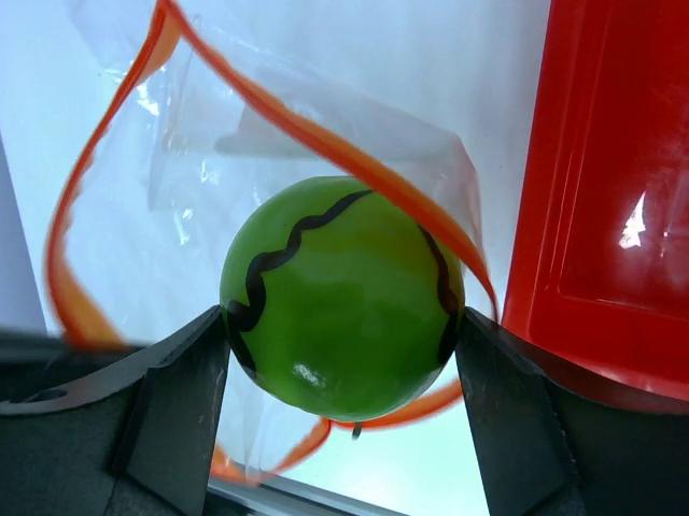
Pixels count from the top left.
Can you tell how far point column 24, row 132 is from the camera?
0.538 m
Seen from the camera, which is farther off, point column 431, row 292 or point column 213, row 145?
point column 213, row 145
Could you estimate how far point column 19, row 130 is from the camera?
0.543 m
